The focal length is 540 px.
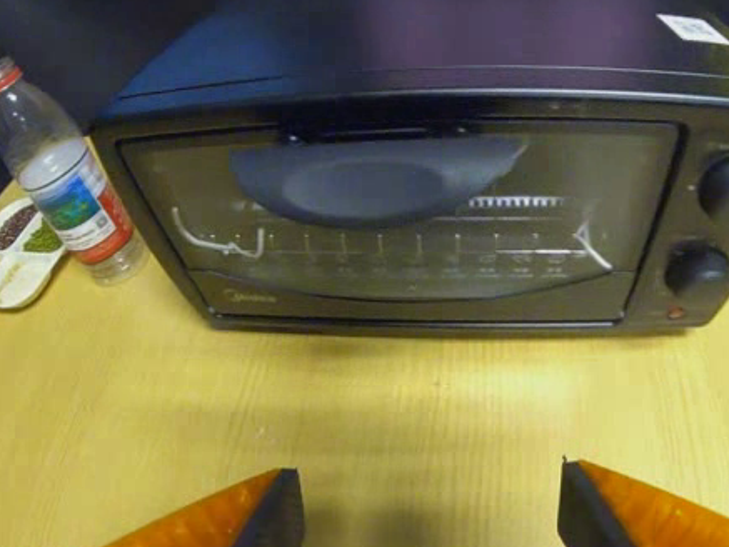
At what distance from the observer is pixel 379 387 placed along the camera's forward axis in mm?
301

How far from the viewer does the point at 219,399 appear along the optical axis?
1.010 feet

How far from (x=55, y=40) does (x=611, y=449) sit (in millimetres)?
880

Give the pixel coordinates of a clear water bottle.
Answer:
(62, 172)

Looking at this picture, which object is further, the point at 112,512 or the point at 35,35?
the point at 35,35

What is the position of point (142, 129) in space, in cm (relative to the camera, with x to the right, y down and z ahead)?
(-9.4, -6.6, 20.2)

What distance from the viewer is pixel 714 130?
0.524ft

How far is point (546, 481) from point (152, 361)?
0.828ft

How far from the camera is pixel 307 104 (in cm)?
18.4

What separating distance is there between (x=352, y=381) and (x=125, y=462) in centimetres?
15.5

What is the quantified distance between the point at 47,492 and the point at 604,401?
13.74 inches

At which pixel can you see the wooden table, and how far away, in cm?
[432,422], 28.1 cm

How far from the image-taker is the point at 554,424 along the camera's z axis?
27.0 centimetres

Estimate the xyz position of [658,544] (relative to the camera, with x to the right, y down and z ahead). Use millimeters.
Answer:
(60, 69, 88)

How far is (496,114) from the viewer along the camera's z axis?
17.5 cm

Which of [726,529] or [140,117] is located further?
[140,117]

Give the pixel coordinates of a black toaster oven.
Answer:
[449, 172]

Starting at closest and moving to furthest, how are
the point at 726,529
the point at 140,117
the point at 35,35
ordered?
the point at 726,529
the point at 140,117
the point at 35,35

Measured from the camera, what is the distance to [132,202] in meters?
0.240

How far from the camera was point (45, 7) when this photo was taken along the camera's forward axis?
1.934 feet
